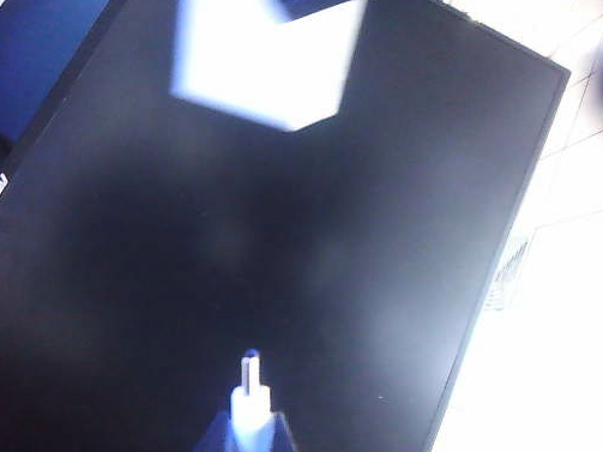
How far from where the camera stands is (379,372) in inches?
15.46

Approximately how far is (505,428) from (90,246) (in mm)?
2553

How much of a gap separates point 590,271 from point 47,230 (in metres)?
2.56

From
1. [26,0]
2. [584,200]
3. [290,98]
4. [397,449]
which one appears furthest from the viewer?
[584,200]

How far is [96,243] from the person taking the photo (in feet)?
1.28

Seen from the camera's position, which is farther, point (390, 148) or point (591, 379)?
point (591, 379)

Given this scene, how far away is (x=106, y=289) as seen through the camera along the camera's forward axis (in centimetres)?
38.6

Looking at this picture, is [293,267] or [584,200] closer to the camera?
[293,267]

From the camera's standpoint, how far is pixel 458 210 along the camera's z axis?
41.6 cm

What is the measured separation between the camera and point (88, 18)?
1.821 feet

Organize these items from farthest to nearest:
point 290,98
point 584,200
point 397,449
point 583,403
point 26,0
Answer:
point 584,200, point 583,403, point 26,0, point 397,449, point 290,98

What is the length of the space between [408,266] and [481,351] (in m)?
2.82

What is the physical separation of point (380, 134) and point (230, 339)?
7.50 inches

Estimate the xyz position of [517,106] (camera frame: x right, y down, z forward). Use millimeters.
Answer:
(171, -95, 433)

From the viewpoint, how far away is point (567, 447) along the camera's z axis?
6.929ft

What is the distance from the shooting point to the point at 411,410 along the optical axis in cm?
39.1

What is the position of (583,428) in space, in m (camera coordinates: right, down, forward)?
(1.061, 0.762, 2.087)

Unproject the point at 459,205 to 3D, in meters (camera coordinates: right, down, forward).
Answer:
(0.121, -0.016, 0.417)

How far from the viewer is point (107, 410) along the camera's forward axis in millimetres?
373

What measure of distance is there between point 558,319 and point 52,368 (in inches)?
100.54

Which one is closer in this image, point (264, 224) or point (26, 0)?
point (264, 224)

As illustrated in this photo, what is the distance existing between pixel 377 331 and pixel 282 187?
0.13m

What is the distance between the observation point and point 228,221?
1.316 feet
